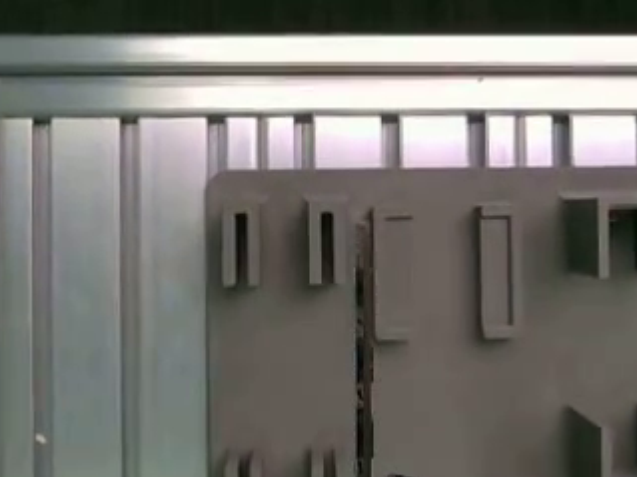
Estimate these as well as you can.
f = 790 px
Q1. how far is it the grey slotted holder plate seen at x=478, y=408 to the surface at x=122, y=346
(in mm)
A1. 162 millimetres

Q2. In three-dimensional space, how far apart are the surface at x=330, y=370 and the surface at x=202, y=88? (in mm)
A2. 139 millimetres

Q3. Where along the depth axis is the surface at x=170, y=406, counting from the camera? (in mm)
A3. 361 millimetres

